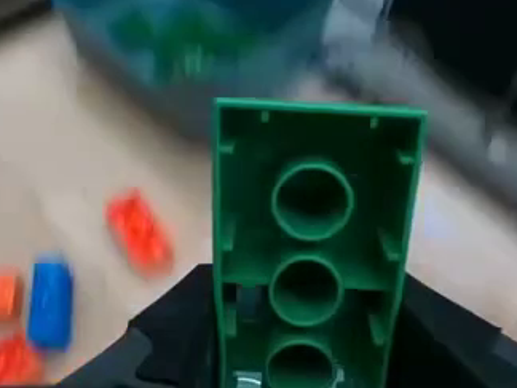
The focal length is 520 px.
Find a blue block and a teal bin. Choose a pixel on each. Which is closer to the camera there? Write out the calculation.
Blue block: at (51, 307), depth ~ 37.3 cm
Teal bin: at (193, 7), depth ~ 60.4 cm
Comparison: 37.3 < 60.4
Answer: blue block
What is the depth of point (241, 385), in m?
0.101
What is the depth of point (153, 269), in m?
0.421
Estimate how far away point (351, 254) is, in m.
0.095
